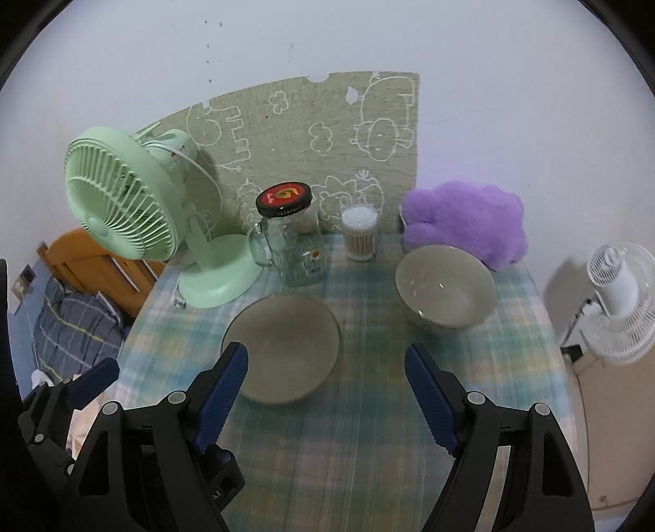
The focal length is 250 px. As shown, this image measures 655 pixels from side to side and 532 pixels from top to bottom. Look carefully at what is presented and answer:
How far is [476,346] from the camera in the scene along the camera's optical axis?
0.917 ft

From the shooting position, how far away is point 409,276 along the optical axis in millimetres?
300

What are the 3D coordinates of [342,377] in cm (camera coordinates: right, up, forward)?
(1.8, -11.4, 28.3)

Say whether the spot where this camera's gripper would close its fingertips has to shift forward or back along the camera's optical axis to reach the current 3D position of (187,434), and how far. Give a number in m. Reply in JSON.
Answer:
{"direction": "back", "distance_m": 0.070}

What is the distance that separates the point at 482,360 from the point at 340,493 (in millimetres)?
228

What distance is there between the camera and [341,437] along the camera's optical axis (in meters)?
0.234

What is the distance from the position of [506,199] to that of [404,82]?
0.774 ft

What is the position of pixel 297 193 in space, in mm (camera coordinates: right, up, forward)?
(-36, 109, 301)

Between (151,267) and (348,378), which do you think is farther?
(151,267)

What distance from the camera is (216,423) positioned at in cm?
7.5

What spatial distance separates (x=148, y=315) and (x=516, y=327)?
23.94 inches

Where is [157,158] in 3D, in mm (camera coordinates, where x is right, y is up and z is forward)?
(-221, 160, 247)

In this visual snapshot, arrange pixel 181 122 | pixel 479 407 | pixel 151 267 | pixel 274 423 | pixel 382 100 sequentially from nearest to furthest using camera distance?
1. pixel 479 407
2. pixel 274 423
3. pixel 382 100
4. pixel 181 122
5. pixel 151 267

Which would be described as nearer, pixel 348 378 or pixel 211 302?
pixel 348 378

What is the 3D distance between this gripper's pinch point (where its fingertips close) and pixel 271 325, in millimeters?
171

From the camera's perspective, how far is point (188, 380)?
11.62 inches

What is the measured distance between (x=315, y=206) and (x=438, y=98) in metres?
0.279

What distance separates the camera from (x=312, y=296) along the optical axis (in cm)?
37.1

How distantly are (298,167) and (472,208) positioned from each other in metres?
0.279

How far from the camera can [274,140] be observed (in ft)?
1.143

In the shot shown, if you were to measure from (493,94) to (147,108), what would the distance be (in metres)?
0.569

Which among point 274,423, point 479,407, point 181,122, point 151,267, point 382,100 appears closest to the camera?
point 479,407

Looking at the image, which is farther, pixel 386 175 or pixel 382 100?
pixel 386 175

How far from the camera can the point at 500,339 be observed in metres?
0.278

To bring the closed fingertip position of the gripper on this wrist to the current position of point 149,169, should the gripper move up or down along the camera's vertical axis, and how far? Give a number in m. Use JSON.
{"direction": "up", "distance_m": 0.144}

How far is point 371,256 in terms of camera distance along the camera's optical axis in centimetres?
40.4

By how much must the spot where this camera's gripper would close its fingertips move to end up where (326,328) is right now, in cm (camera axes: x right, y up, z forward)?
(-0.1, -1.3, 13.1)
